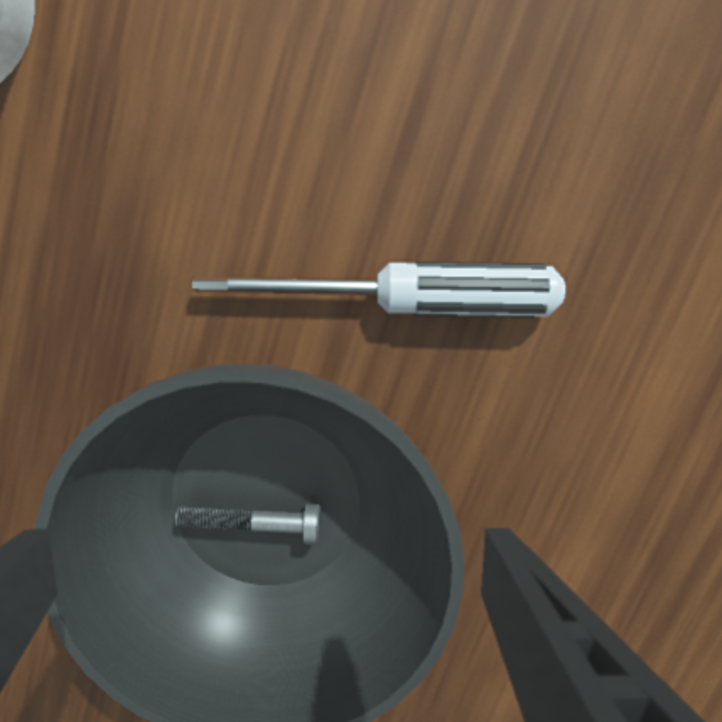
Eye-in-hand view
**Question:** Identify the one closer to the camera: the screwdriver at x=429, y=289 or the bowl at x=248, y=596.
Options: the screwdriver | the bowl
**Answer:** the screwdriver

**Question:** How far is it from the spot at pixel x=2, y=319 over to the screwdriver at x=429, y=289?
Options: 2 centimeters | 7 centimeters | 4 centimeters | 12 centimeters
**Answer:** 12 centimeters

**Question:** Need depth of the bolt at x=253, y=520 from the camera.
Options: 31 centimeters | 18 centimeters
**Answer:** 18 centimeters

